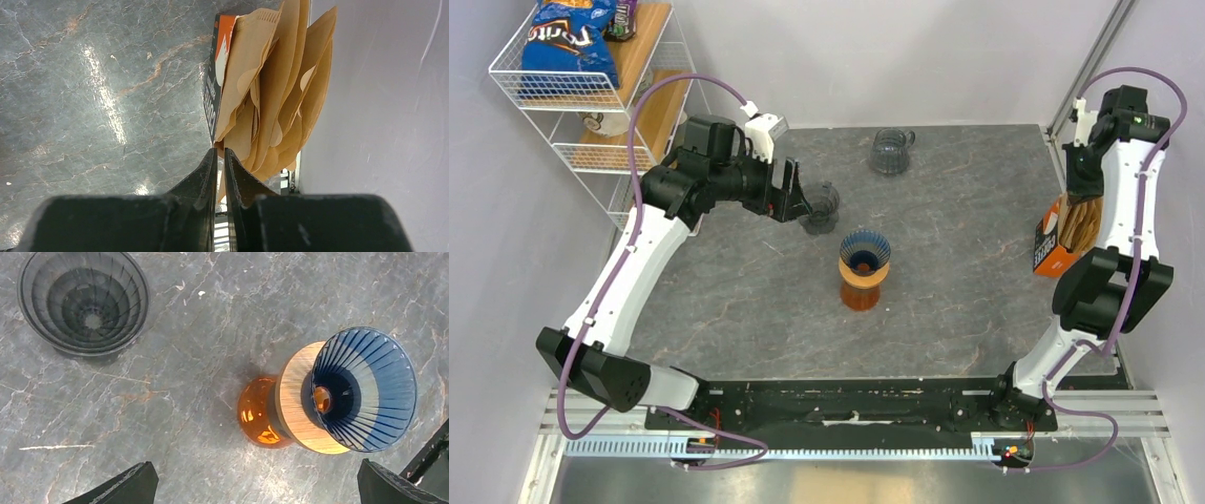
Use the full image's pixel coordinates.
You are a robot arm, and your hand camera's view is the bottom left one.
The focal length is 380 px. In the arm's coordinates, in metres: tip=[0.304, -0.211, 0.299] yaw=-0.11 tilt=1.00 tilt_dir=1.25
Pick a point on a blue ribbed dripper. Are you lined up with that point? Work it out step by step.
Blue ribbed dripper: at (360, 388)
Where the gripper would land if it went straight down: (176, 461)
Offset right in the picture ≈ 0.144 m
Offset up in the picture ≈ 0.067 m
Picture right, in the arm's axes = (cos(yaw), sin(yaw)) = (cos(-0.11), sin(-0.11)) = (0.994, -0.110)
Picture up, in the arm's axes = (-sin(yaw), cos(yaw)) = (0.110, 0.994)
Move = offset right × picture right + offset up × picture up = 0.144 × (0.994, -0.110) + 0.067 × (0.110, 0.994) = (0.151, 0.051) m
Goal = tip + move = (0.304, -0.211) + (0.151, 0.051) = (0.455, -0.160) m
Length of the move = √(0.151² + 0.051²) = 0.159 m
Lined up (within 0.02 m)? 0.159 ≥ 0.02, so no
